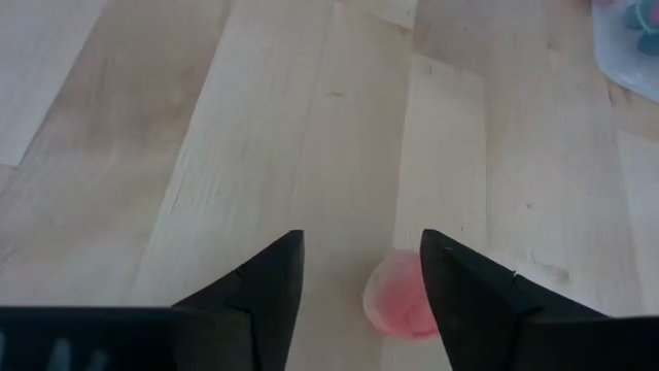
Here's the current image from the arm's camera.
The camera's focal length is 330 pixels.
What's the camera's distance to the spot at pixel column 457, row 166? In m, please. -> Looks like 0.165 m.
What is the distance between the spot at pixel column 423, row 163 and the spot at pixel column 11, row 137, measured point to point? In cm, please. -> They're about 16.4 cm apart.
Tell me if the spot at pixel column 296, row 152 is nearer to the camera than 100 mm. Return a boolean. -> False
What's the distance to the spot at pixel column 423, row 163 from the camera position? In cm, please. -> Roughly 16.1 cm from the viewpoint.
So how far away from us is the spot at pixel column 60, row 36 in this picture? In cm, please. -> About 13.4 cm.
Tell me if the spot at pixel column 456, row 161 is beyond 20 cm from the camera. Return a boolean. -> False
